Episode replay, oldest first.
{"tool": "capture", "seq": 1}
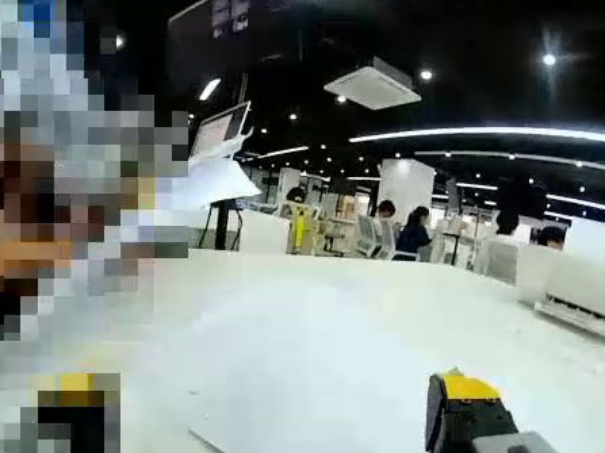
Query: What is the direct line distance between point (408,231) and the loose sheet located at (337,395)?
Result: 3308 millimeters.
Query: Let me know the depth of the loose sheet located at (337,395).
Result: 166 millimeters.
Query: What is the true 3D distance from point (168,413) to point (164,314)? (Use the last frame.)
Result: 135 millimeters.
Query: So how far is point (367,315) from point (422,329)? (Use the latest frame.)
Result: 74 millimeters.
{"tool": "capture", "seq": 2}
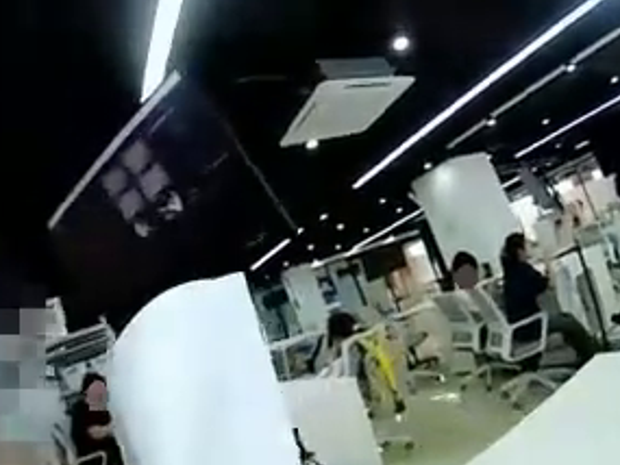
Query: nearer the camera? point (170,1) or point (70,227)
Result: Point (70,227).
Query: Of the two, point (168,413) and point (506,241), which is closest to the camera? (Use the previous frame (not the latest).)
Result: Point (168,413).
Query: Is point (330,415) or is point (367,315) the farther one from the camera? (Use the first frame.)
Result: Point (367,315).
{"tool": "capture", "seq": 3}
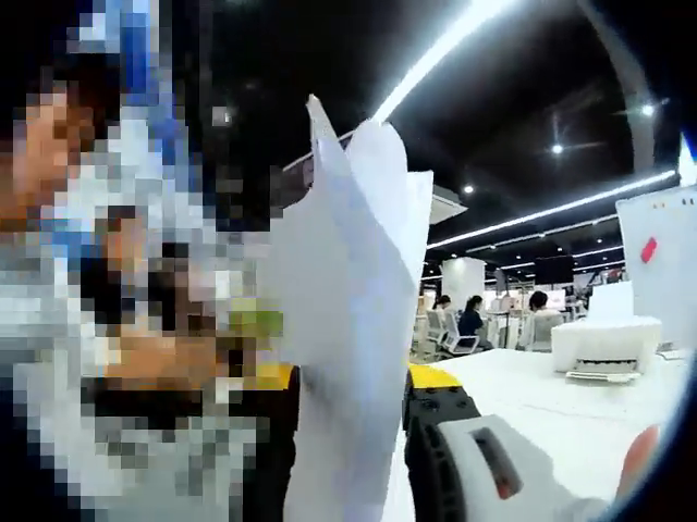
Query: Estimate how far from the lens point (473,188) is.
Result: 3166 millimeters.
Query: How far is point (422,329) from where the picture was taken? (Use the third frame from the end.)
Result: 314 millimeters.
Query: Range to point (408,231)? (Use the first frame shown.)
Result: 3234 millimeters.
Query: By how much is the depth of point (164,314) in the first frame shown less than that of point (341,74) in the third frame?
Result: 1389 millimeters.
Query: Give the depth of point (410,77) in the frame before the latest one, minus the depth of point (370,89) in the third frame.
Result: 1787 millimeters.
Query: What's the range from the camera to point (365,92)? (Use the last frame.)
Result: 1832 millimeters.
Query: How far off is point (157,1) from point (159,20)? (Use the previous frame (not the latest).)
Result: 129 millimeters.
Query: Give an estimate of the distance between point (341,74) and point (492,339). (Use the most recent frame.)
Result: 3998 millimeters.
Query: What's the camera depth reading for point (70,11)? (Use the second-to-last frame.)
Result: 1898 millimeters.
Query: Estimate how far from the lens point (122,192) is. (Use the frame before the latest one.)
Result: 899 millimeters.
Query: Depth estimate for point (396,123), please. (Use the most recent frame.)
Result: 2244 millimeters.
